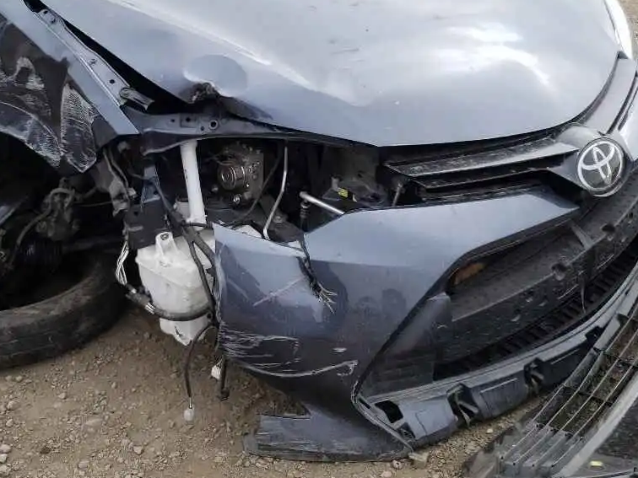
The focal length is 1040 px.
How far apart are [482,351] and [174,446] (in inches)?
32.2

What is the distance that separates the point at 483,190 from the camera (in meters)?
2.42

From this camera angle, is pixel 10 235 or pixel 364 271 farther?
pixel 10 235

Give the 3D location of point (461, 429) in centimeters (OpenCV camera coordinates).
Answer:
(33, 45, 255)

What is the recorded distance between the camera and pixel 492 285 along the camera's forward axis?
2.45 meters

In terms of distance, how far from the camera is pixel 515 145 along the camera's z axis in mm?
2456

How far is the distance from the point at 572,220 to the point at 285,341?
28.5 inches

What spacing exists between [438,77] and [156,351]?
120 centimetres

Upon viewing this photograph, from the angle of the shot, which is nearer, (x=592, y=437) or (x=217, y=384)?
(x=592, y=437)

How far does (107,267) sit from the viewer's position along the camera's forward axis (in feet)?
10.5

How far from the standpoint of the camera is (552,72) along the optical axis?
2.65 m

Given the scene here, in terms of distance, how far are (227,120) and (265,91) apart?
0.11 meters

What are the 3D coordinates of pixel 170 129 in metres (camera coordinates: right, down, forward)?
(-0.35, -0.26, 2.41)

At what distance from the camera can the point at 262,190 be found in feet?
8.33

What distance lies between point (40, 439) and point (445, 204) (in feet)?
4.07

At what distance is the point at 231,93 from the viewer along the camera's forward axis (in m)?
2.37

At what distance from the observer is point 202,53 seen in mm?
2463

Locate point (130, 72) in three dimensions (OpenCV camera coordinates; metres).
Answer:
(-0.46, -0.41, 2.50)

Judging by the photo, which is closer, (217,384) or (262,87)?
(262,87)

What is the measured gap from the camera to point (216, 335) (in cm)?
283

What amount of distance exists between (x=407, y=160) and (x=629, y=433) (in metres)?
0.76
